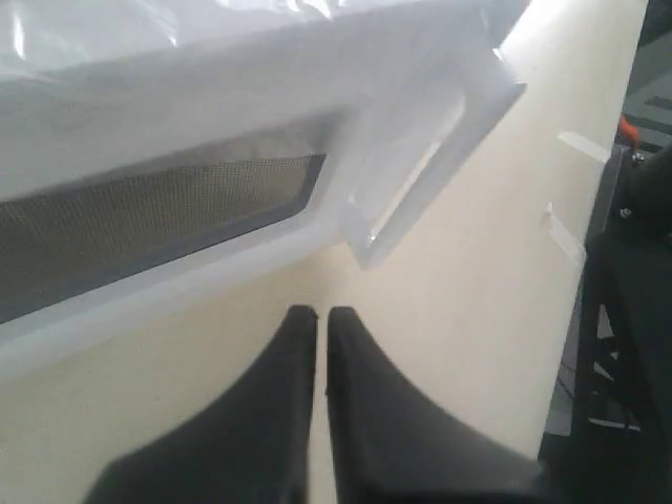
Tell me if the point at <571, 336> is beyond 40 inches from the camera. no
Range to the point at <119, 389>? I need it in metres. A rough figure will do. I'd estimate 0.34 metres.
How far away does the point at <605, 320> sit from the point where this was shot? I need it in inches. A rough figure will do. Looks like 17 inches.
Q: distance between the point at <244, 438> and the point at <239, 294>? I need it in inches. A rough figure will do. That's roughly 12 inches.
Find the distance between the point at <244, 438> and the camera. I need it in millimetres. Depth: 65 millimetres.
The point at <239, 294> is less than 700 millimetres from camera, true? yes
